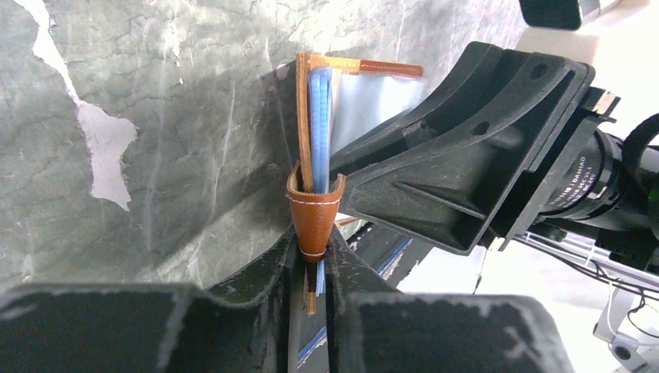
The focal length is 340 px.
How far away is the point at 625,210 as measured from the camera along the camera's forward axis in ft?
0.63

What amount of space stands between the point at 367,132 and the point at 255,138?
67mm

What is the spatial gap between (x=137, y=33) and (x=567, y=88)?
0.17m

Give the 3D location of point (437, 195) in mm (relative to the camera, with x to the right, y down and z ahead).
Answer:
(55, 3, 169)

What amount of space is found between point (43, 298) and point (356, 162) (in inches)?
6.19

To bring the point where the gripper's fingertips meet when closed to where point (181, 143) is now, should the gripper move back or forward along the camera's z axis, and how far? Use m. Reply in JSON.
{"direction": "back", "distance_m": 0.019}

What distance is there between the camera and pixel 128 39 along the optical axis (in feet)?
0.35

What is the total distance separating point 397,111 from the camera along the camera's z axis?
0.19 metres

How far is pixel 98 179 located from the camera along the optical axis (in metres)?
0.11

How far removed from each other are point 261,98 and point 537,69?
0.12 m

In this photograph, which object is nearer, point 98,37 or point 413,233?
point 98,37

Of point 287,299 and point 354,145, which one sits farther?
point 354,145

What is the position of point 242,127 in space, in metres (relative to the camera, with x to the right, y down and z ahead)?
(-0.039, -0.027, 0.151)

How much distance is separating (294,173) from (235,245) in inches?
2.60

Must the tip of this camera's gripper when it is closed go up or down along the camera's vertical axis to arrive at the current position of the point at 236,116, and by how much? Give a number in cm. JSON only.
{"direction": "up", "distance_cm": 4.9}

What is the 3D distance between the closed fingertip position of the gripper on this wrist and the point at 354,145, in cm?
5.9

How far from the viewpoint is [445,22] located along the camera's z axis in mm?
274

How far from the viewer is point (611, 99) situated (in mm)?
140

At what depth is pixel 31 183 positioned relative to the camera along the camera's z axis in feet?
0.32

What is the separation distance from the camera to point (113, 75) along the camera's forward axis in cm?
10.6

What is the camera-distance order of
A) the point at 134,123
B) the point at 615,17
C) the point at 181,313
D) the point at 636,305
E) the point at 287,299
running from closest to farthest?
the point at 181,313
the point at 287,299
the point at 134,123
the point at 615,17
the point at 636,305

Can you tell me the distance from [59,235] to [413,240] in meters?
0.31

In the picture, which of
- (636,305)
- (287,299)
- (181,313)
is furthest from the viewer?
(636,305)

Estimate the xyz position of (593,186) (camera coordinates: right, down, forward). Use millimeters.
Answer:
(143, -1, 179)

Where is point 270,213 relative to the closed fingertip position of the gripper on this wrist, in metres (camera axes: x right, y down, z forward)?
(-0.025, -0.004, 0.033)

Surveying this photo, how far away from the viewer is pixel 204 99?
0.13 metres

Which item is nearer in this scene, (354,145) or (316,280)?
(316,280)
